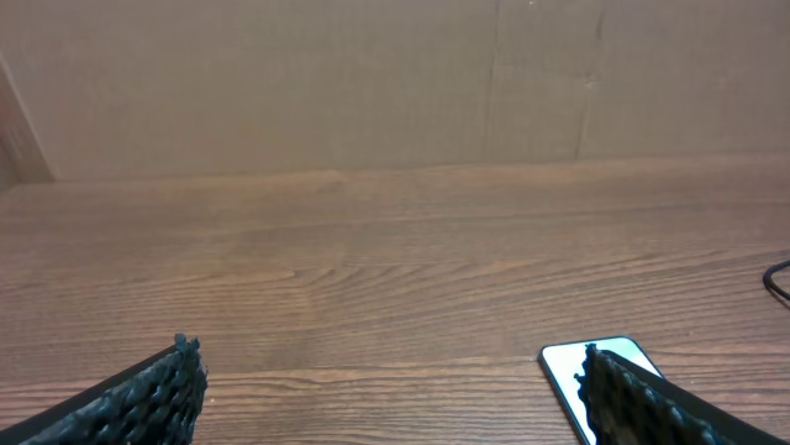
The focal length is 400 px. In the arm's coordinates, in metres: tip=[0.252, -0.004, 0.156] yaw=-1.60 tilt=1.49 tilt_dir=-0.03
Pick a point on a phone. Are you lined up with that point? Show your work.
Phone: pixel (561, 357)
Spot straight below the gripper: below the image
Error right in the image ≈ 0.120 m
Error up in the image ≈ 0.138 m
Image right, in the arm's axes = (cos(yaw), sin(yaw)) = (cos(-1.60), sin(-1.60)) = (-0.029, -1.000)
Image up, in the arm's axes = (-sin(yaw), cos(yaw)) = (1.000, -0.029)
Move = error right × image right + error up × image up = 0.120 × (-0.029, -1.000) + 0.138 × (1.000, -0.029) = (0.135, -0.124) m
New position = tip + move = (0.252, -0.004) + (0.135, -0.124) = (0.387, -0.128) m
Length of the move = √(0.135² + (-0.124)²) = 0.183 m
Lined up (within 0.02 m)? 0.183 ≥ 0.02, so no
